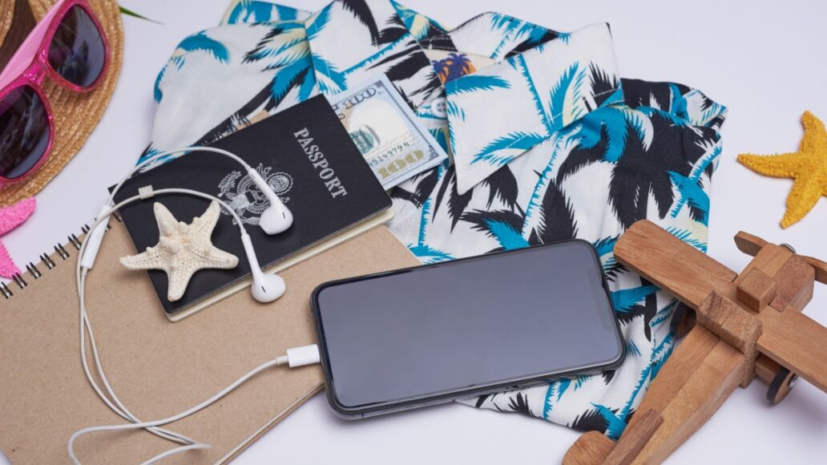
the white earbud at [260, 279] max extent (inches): 1.4
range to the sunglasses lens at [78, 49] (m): 0.663
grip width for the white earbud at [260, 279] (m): 0.015
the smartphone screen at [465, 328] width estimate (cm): 6.4
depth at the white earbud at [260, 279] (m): 0.584
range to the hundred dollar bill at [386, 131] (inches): 25.4
